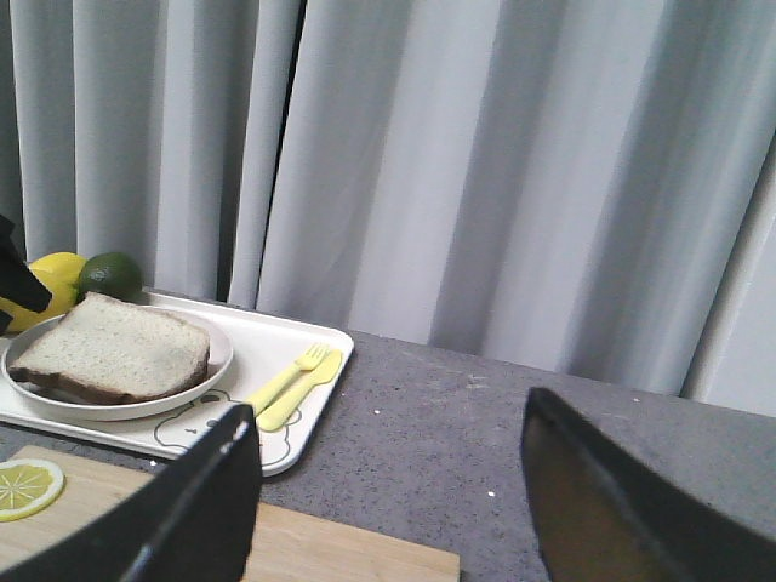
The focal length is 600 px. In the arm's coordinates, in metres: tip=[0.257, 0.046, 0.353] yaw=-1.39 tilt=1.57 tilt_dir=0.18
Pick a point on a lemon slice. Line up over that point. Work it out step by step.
Lemon slice: pixel (30, 481)
Going straight down, the gripper lands: below the picture
Offset right in the picture ≈ -0.222 m
Offset up in the picture ≈ 0.230 m
Picture right, in the arm's axes = (cos(yaw), sin(yaw)) = (cos(-1.39), sin(-1.39)) = (0.180, -0.984)
Picture up, in the arm's axes = (-sin(yaw), cos(yaw)) = (0.984, 0.180)
Move = offset right × picture right + offset up × picture up = -0.222 × (0.180, -0.984) + 0.230 × (0.984, 0.180) = (0.186, 0.260) m
Target = tip + move = (0.257, 0.046) + (0.186, 0.260) = (0.443, 0.306) m
Length of the move = √(0.186² + 0.260²) = 0.320 m
Lined up already (within 0.02 m)? 0.320 ≥ 0.02, so no
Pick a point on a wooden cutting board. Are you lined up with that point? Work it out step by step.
Wooden cutting board: pixel (297, 546)
Going straight down, the gripper lands: below the picture
Offset right in the picture ≈ -0.039 m
Offset up in the picture ≈ 0.203 m
Picture right, in the arm's axes = (cos(yaw), sin(yaw)) = (cos(-1.39), sin(-1.39)) = (0.180, -0.984)
Picture up, in the arm's axes = (-sin(yaw), cos(yaw)) = (0.984, 0.180)
Move = offset right × picture right + offset up × picture up = -0.039 × (0.180, -0.984) + 0.203 × (0.984, 0.180) = (0.193, 0.075) m
Target = tip + move = (0.257, 0.046) + (0.193, 0.075) = (0.450, 0.121) m
Length of the move = √(0.193² + 0.075²) = 0.207 m
Lined up (within 0.02 m)? 0.207 ≥ 0.02, so no
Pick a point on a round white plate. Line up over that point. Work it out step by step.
Round white plate: pixel (55, 403)
Going straight down, the gripper lands: below the picture
Offset right in the picture ≈ -0.244 m
Offset up in the picture ≈ 0.305 m
Picture right, in the arm's axes = (cos(yaw), sin(yaw)) = (cos(-1.39), sin(-1.39)) = (0.180, -0.984)
Picture up, in the arm's axes = (-sin(yaw), cos(yaw)) = (0.984, 0.180)
Move = offset right × picture right + offset up × picture up = -0.244 × (0.180, -0.984) + 0.305 × (0.984, 0.180) = (0.256, 0.295) m
Target = tip + move = (0.257, 0.046) + (0.256, 0.295) = (0.513, 0.341) m
Length of the move = √(0.256² + 0.295²) = 0.391 m
Lined up already (within 0.02 m)? 0.391 ≥ 0.02, so no
